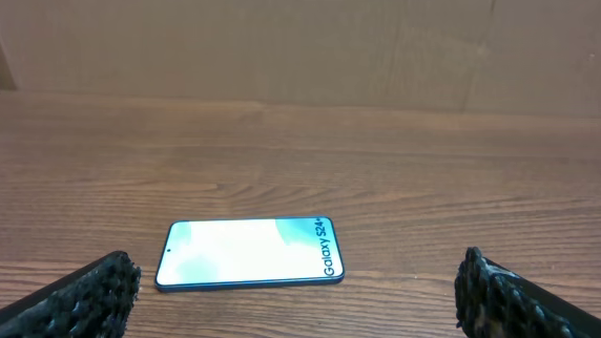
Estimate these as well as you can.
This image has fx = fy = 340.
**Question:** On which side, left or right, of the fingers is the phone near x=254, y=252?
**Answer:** The answer is left.

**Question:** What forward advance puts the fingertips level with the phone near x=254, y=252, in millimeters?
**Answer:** 161 mm forward.

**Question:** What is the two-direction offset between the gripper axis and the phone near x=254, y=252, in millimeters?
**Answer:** Go 41 mm left and 143 mm down.

